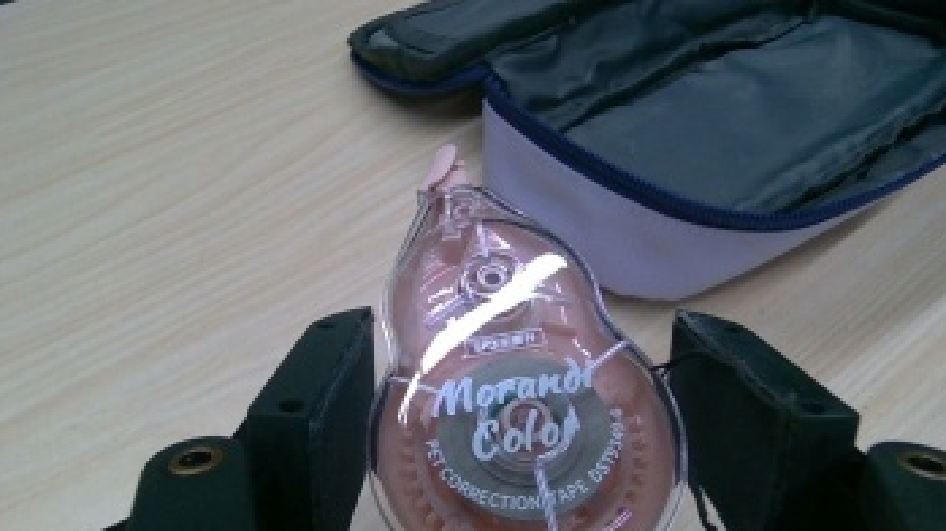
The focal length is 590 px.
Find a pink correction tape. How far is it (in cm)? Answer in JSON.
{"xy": [527, 451], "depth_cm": 8.7}
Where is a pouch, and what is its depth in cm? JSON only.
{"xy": [703, 125], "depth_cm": 24.8}
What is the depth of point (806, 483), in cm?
7.4
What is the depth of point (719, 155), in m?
0.236
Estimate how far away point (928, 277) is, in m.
0.201
